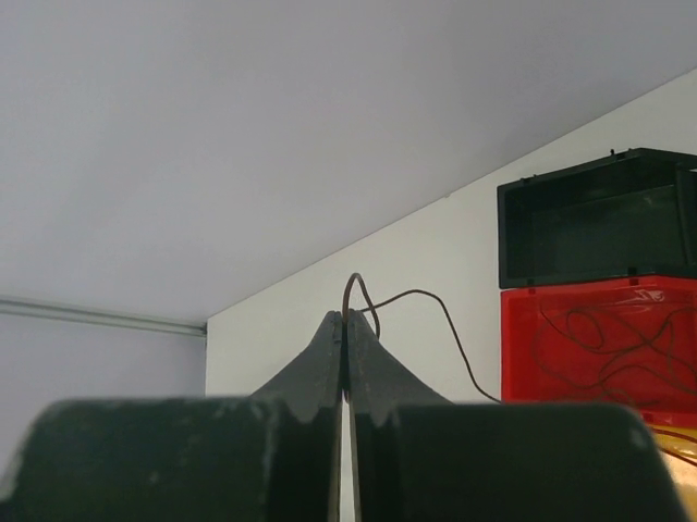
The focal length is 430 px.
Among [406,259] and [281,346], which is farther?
[281,346]

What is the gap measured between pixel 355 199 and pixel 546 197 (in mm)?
253

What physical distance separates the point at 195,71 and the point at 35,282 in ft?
1.99

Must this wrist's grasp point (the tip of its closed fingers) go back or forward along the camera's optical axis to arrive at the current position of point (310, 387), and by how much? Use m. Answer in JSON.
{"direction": "back", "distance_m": 0.069}

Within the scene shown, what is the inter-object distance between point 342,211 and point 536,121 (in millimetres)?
286

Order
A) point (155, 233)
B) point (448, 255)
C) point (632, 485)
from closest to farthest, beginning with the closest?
point (632, 485)
point (448, 255)
point (155, 233)

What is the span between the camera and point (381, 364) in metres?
0.09

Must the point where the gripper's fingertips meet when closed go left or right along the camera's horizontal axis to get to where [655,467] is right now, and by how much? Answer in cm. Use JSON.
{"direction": "right", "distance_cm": 2.4}

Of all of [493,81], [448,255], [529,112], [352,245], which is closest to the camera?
[493,81]

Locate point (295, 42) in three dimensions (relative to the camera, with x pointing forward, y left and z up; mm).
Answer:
(371, 48, 197)

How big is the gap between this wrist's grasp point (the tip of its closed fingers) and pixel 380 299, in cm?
52.2

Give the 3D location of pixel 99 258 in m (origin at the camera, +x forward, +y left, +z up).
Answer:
(0.704, 0.418, 0.014)

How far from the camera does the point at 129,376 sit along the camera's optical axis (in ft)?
3.09

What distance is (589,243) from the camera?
0.47 m

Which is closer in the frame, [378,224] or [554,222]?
[554,222]

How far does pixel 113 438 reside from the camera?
32mm

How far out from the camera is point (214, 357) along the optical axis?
3.235ft

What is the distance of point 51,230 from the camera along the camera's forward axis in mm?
610

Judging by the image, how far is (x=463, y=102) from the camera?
1.501 feet

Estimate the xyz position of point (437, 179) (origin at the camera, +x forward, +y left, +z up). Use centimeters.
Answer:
(58.4, -12.0, 12.0)

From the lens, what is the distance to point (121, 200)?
56.2cm

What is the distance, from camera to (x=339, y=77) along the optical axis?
412 millimetres

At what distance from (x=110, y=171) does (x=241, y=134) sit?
0.567 feet

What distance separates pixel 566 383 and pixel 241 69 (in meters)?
0.46

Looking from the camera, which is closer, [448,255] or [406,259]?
[448,255]

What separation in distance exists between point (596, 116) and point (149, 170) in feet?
1.75

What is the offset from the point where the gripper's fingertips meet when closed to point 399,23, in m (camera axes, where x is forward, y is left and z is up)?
(0.215, -0.044, 0.228)
